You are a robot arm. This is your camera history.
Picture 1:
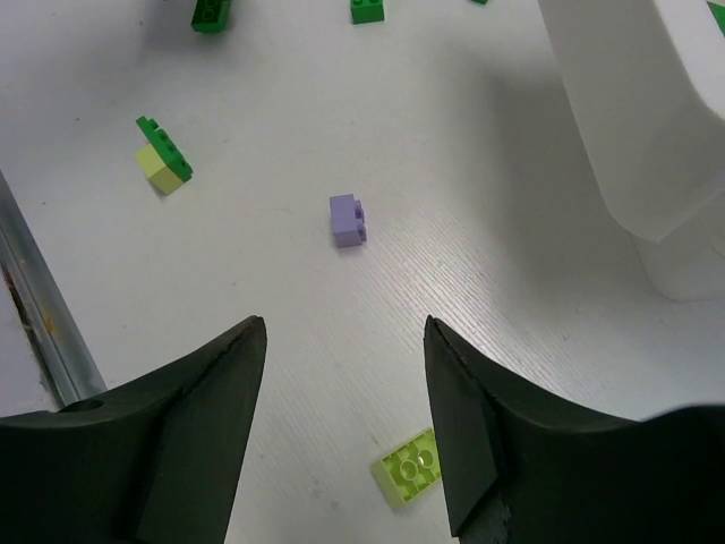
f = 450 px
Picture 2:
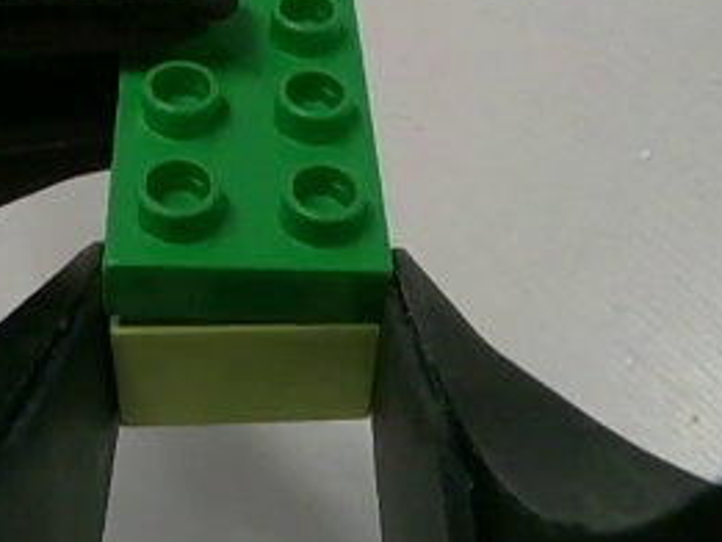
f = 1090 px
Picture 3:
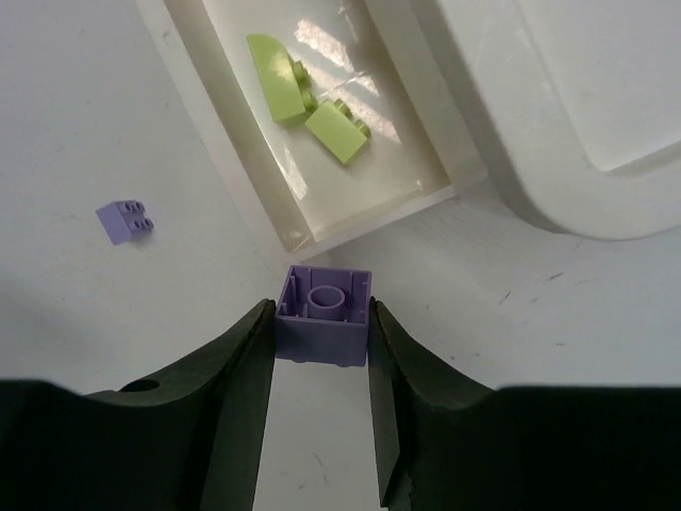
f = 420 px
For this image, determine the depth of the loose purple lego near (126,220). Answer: 34.0 cm
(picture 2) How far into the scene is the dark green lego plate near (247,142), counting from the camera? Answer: 13.0 cm
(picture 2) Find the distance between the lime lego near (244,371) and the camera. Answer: 13.0 cm
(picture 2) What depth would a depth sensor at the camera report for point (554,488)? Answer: 7.4 cm
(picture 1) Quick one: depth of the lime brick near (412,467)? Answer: 29.2 cm
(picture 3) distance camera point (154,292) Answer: 38.1 cm
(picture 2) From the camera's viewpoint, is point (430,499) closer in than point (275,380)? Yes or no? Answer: Yes
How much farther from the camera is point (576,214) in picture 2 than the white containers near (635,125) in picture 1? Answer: 20.6 cm
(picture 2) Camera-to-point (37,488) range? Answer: 9.3 cm
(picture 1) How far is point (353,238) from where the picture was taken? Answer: 35.5 cm
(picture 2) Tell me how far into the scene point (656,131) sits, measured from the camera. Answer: 36.8 cm
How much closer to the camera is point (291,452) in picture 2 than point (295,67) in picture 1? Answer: 6.6 cm
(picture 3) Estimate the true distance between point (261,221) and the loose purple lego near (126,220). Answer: 19.0 cm
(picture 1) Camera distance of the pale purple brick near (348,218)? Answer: 34.4 cm
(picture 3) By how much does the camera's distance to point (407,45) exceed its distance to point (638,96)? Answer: 4.8 cm
